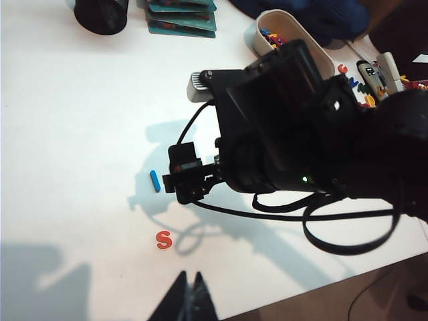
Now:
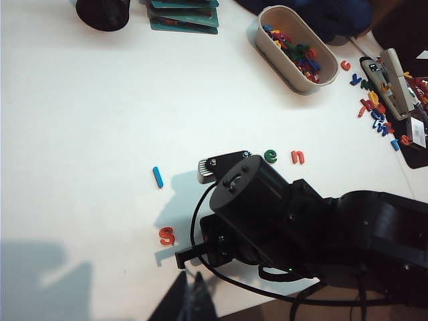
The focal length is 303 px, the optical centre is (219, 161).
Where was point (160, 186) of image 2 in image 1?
[157, 190]
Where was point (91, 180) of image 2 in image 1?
[89, 183]
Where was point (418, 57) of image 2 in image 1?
[414, 60]
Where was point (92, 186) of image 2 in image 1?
[90, 189]
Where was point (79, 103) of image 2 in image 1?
[78, 106]
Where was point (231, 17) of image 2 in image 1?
[228, 21]
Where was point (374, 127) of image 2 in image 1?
hidden
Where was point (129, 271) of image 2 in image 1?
[126, 274]
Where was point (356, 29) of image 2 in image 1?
[352, 33]
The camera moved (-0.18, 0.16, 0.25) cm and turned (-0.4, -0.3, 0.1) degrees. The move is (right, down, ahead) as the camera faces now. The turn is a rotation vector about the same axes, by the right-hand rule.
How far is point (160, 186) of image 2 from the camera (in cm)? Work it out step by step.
Match in image 1: (157, 190)
Lens distortion: small
Corrected for the turn = (157, 190) rotated by (0.4, 0.3, -0.1) degrees = (159, 188)
Shift in y = 188 - 186 = 2 px, too small to triangulate
Depth ~ 43.4 cm
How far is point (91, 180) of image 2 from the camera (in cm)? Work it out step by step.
Match in image 1: (89, 183)
Lens distortion: small
Corrected for the turn = (89, 183) rotated by (0.4, 0.3, -0.1) degrees = (91, 181)
Shift in y = 181 - 180 = 1 px, too small to triangulate
Depth ~ 40.8 cm
